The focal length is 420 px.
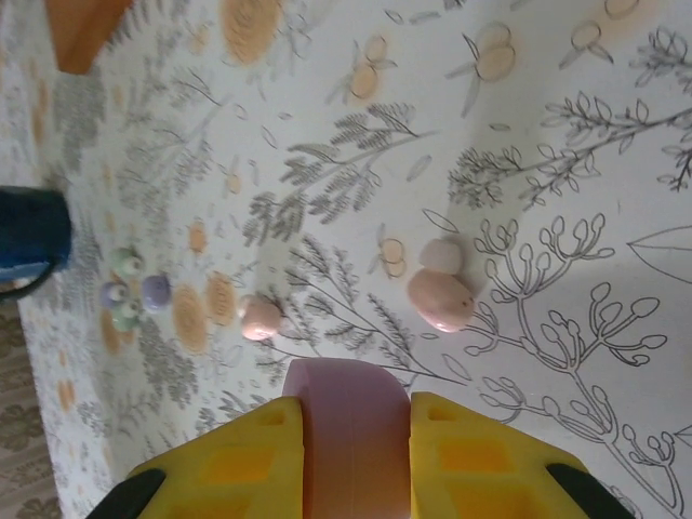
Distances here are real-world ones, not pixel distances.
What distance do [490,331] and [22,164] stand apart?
0.574 m

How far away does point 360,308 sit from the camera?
16.2 centimetres

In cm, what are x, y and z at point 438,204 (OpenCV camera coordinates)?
(2.8, -1.7, 13.4)

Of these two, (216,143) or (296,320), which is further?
(216,143)

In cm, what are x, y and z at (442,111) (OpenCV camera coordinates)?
(2.9, -4.5, 12.9)

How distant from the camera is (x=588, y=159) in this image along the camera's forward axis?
0.343 ft

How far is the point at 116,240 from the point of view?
1.053 ft

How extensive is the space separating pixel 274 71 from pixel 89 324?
33.3 cm

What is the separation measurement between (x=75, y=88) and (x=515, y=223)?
1.220 feet

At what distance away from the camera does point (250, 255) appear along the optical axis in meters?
0.206

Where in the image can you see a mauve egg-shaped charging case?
(351,415)

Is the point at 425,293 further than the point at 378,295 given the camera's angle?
No

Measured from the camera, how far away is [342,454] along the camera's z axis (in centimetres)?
7.9

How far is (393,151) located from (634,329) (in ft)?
0.285

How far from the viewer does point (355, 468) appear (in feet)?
0.258

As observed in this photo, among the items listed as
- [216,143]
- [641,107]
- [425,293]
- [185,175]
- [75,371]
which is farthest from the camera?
[75,371]

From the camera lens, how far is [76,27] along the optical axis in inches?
10.82

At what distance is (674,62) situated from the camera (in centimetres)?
9.1
